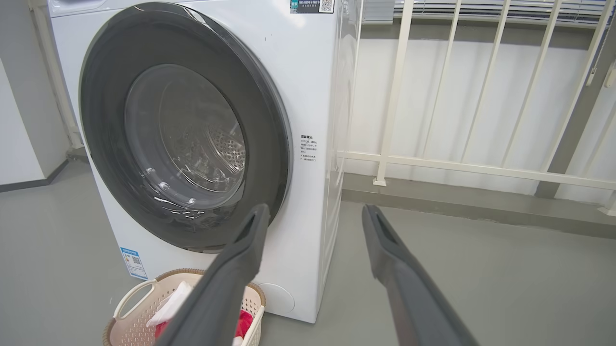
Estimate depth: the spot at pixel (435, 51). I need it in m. Roughly 1.177m from the viewpoint.
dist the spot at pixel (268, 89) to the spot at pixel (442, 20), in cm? 120.4cm or so.
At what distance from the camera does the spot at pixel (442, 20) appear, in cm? Its depth is about 109.0cm.
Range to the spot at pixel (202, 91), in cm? Roughly 44.8cm.
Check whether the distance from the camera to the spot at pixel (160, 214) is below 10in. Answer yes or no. No.
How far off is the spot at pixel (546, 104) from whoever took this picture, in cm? Its depth is about 116.0cm.
